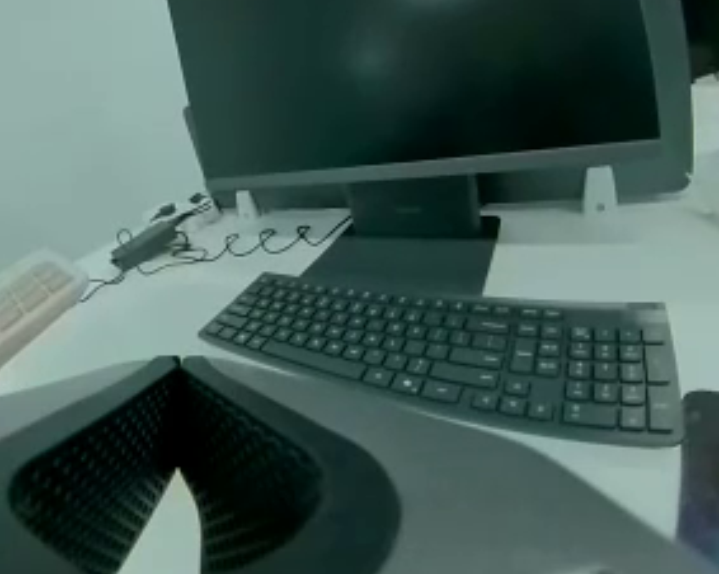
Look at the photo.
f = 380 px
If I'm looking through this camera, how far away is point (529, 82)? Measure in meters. ~0.305 m
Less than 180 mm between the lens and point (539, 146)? No
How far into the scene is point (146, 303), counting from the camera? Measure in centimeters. ~47.5 cm
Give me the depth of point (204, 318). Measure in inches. ~17.0 in
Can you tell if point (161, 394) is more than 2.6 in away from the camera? Yes
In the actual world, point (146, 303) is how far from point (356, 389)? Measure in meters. ~0.327 m
